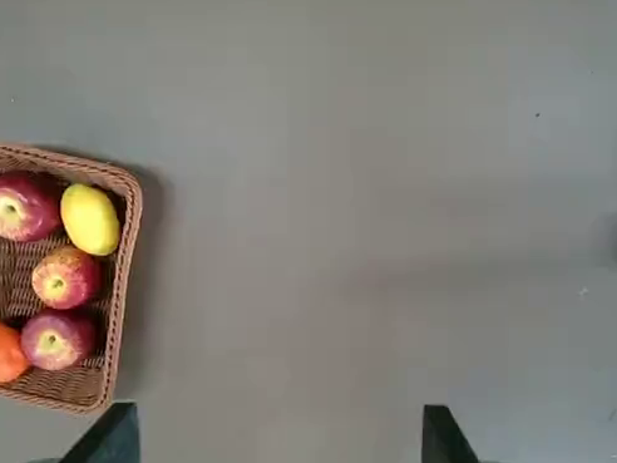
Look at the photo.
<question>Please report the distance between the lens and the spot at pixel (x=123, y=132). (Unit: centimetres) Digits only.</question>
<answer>58.8</answer>
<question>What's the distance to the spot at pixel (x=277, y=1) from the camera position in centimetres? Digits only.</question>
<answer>56.8</answer>
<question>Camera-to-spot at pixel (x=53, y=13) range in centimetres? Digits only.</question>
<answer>57.3</answer>
